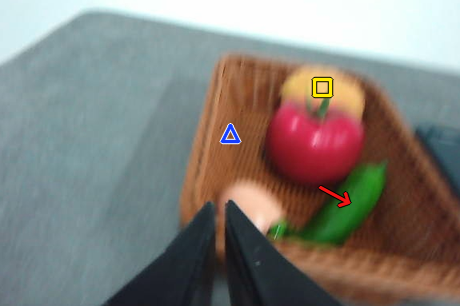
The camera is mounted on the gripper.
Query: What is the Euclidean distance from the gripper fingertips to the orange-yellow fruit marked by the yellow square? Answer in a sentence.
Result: The fingertips are 0.31 meters from the orange-yellow fruit marked by the yellow square.
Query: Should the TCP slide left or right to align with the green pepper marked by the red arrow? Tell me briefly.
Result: Should be right.
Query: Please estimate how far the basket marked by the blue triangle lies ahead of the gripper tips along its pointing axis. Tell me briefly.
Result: Around 0.25 meters forward.
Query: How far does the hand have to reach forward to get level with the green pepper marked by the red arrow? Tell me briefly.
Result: 0.15 meters from the fingertips.
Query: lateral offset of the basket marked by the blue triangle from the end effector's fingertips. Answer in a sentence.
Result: It comes to 0.01 meters to the right.
